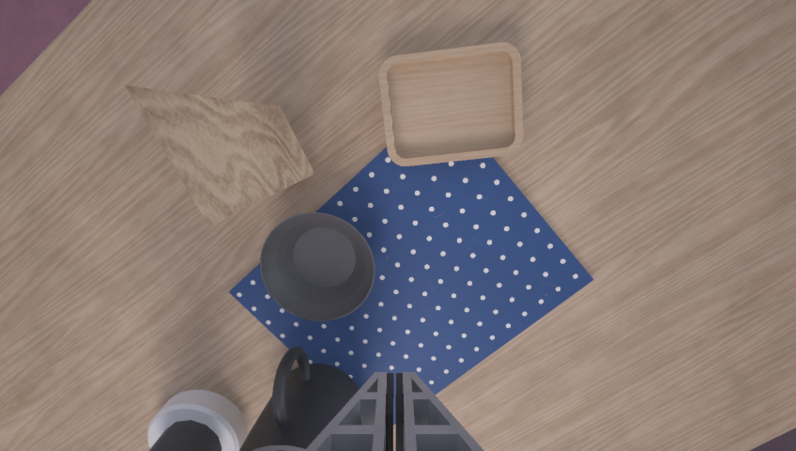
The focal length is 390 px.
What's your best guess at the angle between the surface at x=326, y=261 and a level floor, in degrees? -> 0
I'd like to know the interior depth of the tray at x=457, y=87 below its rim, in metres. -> 0.01
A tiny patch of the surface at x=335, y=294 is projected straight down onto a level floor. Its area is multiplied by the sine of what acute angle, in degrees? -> 39
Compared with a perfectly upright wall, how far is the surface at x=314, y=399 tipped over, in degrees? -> 3
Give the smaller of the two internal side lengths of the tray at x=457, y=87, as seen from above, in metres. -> 0.07
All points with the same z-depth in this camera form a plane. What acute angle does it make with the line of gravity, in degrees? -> 75
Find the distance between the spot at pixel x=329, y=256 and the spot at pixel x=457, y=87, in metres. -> 0.17
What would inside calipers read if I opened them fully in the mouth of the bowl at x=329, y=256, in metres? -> 0.09
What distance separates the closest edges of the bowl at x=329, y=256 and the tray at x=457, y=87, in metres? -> 0.06
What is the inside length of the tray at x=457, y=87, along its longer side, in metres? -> 0.09
